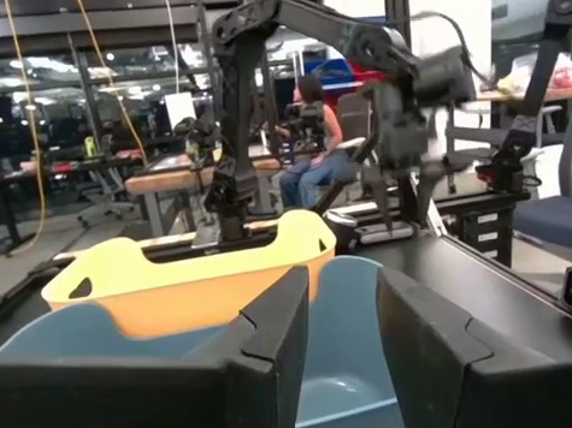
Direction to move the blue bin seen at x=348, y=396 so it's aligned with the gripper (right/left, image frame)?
left
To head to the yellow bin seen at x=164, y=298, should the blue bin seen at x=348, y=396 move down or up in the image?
up
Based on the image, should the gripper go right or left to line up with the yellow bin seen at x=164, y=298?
left
